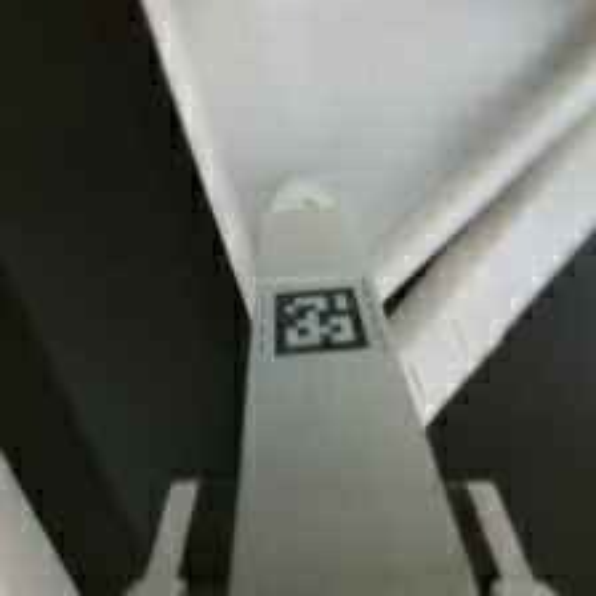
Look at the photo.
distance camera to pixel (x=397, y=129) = 19 centimetres.
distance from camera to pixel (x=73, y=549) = 21 centimetres.
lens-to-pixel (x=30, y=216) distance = 19 centimetres.
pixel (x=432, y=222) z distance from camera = 19 centimetres.
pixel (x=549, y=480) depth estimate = 21 centimetres.
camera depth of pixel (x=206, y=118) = 18 centimetres.
